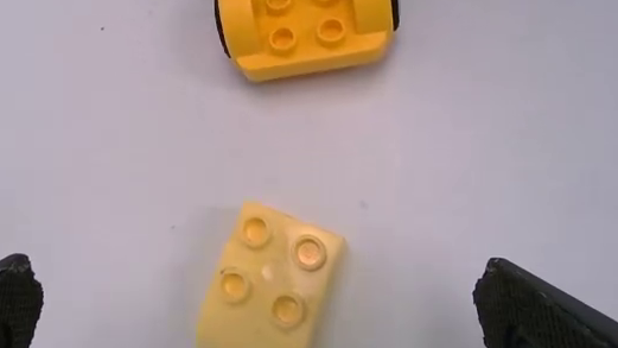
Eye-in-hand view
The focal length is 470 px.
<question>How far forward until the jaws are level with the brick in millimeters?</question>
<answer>23</answer>
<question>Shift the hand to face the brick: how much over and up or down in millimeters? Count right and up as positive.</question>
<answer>[4, -30]</answer>
